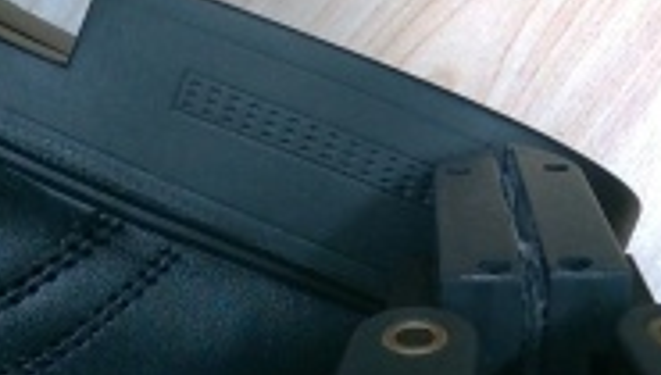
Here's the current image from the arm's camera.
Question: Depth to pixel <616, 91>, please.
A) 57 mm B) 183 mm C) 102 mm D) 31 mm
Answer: B

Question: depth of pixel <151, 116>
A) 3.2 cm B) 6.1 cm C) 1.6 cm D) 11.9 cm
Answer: D

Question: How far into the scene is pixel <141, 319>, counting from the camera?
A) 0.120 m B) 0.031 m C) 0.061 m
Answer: A

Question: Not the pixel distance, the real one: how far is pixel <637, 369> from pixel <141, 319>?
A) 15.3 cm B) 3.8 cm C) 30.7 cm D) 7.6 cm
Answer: D

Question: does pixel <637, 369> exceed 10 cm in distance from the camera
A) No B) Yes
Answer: A

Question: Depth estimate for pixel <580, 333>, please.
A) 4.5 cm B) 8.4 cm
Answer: B

